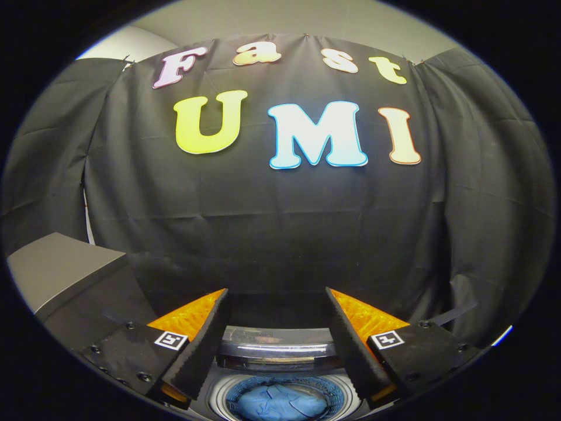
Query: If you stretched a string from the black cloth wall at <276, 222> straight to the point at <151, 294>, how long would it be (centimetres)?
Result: 74.4 cm
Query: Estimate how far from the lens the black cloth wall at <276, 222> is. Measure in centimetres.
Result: 68.8 cm
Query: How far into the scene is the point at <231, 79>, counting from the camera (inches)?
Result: 24.8 in
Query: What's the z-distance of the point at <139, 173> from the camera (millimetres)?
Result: 634 mm
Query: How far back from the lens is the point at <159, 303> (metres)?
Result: 0.702 m
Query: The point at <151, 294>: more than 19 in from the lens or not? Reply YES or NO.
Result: YES
